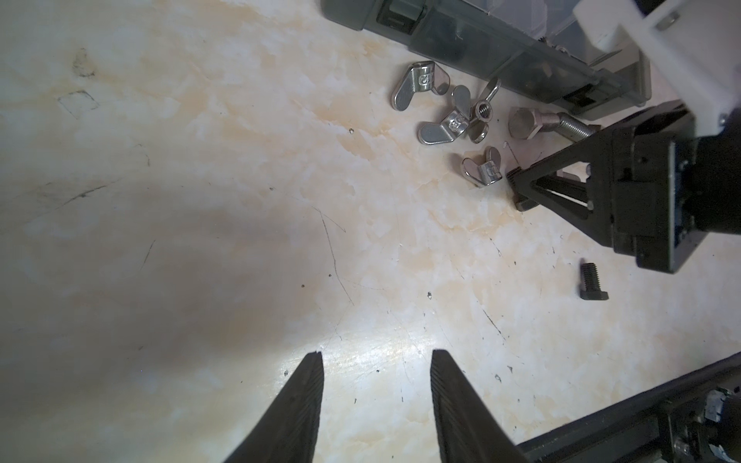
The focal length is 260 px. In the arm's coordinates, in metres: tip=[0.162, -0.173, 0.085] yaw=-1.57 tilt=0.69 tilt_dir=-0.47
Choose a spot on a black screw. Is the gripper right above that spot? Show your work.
Black screw: pixel (590, 293)
Where the gripper would land: (329, 325)
Error right in the picture ≈ 0.244 m
Error up in the picture ≈ 0.010 m
Picture right, in the arm's axes = (cos(yaw), sin(yaw)) = (cos(-1.57), sin(-1.57)) = (0.001, -1.000)
Picture up, in the arm's axes = (-sin(yaw), cos(yaw)) = (1.000, 0.001)
Move = error right × picture right + error up × picture up = 0.244 × (0.001, -1.000) + 0.010 × (1.000, 0.001) = (0.010, -0.244) m
New position = tip + move = (0.162, -0.173) + (0.010, -0.244) = (0.172, -0.417) m
Distance to move = √(0.010² + (-0.244)²) = 0.244 m
Lined up (within 0.02 m)? 0.244 ≥ 0.02, so no
